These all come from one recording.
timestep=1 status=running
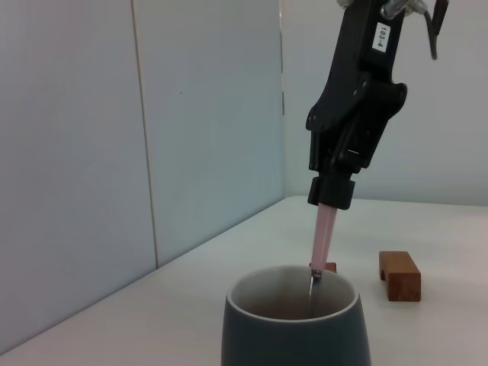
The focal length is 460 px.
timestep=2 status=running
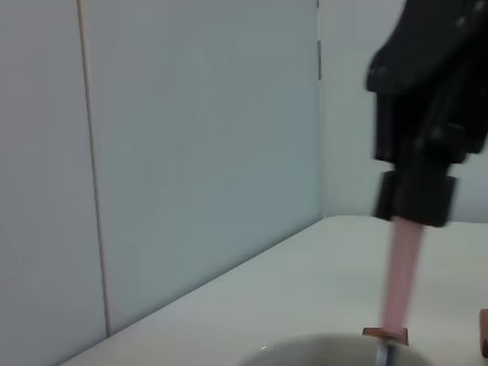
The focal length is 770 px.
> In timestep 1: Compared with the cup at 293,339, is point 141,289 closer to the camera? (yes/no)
No
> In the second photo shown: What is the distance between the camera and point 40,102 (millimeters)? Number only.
517
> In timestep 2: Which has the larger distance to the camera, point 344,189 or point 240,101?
point 344,189
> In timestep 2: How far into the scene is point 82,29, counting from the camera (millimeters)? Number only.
551
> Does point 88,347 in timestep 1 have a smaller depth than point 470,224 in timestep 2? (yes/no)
Yes
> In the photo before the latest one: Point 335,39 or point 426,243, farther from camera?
point 335,39
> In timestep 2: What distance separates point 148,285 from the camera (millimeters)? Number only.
626
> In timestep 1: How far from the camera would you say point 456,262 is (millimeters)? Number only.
536
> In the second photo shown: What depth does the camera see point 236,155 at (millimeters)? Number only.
743
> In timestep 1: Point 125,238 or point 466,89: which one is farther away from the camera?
point 466,89
